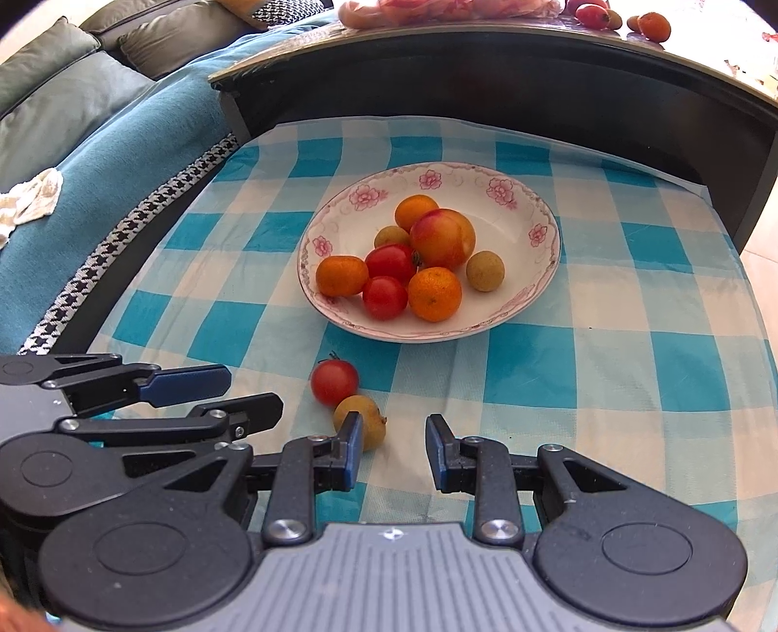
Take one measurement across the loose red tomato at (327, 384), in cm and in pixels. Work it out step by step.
True size ≈ 2.9 cm
Opposite edges: (313, 394), (353, 366)
Size in the image = √((353 − 313)² + (394 − 366)²) = 49 px
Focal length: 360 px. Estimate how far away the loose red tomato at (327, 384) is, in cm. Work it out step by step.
Distance from the camera = focal length × true size ÷ size in the image = 360 × 2.9 ÷ 49 = 21.3 cm
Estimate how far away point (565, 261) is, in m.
0.25
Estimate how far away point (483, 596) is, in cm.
4.2
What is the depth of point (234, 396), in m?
0.23
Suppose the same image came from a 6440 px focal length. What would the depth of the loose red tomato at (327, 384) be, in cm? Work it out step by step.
Distance from the camera = focal length × true size ÷ size in the image = 6440 × 2.9 ÷ 49 = 381.1 cm
